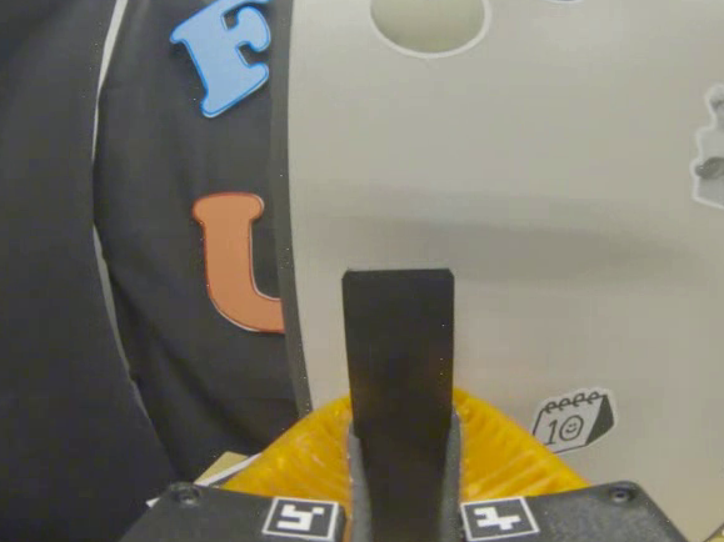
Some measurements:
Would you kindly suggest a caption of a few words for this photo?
Gripper facing a pale, stickered surface
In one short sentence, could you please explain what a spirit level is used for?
A spirit level is used to check whether a surface is perfectly horizontal or vertical.
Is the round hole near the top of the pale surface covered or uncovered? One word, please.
Uncovered
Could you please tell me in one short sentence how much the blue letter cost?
I'm afraid the photo can't show what the blue letter cost.
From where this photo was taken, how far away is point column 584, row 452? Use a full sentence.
Looking through the camera, point column 584, row 452 is about 15.7 centimeters away.
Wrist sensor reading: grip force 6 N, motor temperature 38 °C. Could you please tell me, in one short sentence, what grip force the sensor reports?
The sensor reports a grip force of 6 N.
